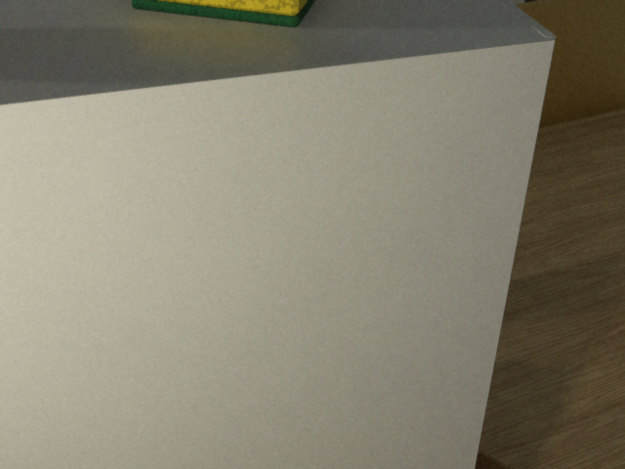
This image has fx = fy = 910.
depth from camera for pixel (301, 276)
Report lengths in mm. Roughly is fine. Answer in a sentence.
Along the camera's viewing axis, pixel (301, 276) is 505 millimeters out.

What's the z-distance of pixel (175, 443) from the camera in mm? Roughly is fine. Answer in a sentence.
Pixel (175, 443) appears at a camera distance of 549 millimeters.

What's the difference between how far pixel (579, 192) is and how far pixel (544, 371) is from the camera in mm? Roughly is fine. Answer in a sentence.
Seen from the camera, pixel (579, 192) lies further off than pixel (544, 371) by about 336 millimeters.

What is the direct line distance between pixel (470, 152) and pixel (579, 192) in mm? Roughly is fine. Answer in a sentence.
The straight-line distance between pixel (470, 152) and pixel (579, 192) is 1016 millimeters.

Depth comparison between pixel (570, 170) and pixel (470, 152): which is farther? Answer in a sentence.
Looking at pixel (570, 170) and pixel (470, 152), the one further back is pixel (570, 170).

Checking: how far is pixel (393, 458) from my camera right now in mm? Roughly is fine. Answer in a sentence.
As far as I can tell, pixel (393, 458) is 623 millimeters from the camera.

